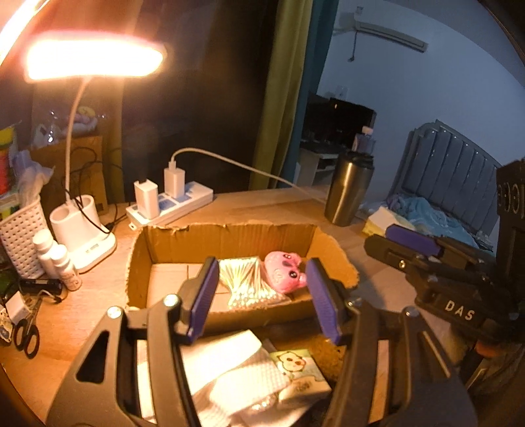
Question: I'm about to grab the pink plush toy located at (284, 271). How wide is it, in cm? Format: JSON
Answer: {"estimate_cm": 4.8}

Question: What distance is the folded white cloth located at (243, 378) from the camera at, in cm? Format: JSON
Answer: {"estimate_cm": 12.1}

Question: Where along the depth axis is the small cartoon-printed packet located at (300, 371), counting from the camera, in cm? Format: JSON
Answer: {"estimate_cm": 13.8}

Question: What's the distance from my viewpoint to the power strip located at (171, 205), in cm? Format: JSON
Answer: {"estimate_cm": 35.4}

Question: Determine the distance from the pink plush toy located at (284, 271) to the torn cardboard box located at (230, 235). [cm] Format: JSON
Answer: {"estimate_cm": 8.8}

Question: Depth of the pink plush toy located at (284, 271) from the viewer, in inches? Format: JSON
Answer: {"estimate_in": 10.0}

